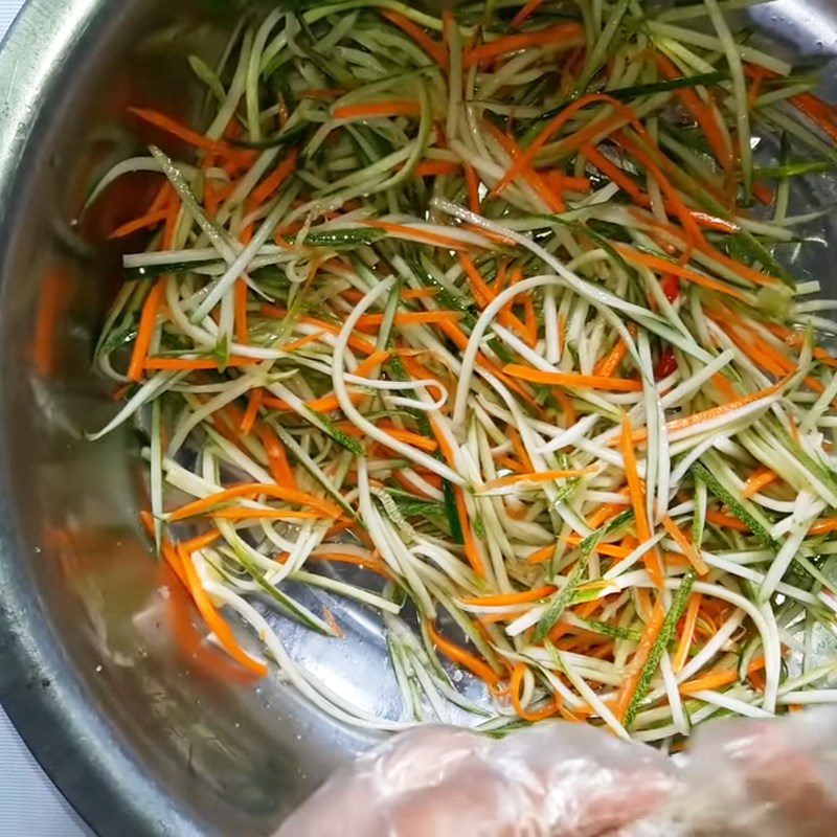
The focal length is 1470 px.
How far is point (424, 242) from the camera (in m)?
0.485
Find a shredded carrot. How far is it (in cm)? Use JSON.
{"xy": [638, 501], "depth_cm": 47.9}
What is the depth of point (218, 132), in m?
0.474
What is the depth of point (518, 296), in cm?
49.2
